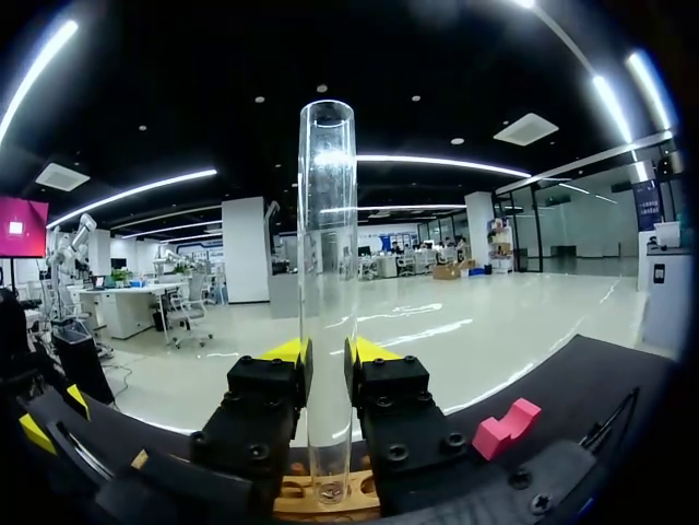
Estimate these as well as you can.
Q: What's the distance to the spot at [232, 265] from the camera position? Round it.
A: about 4.7 m
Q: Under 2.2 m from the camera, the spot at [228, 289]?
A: no
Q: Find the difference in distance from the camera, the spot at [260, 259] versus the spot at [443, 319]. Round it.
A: about 1.9 m
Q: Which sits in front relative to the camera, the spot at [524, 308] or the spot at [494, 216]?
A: the spot at [524, 308]
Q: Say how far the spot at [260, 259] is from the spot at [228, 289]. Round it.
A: about 1.0 m
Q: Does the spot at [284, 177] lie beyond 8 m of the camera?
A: no
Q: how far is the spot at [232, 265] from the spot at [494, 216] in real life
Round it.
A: about 6.7 m
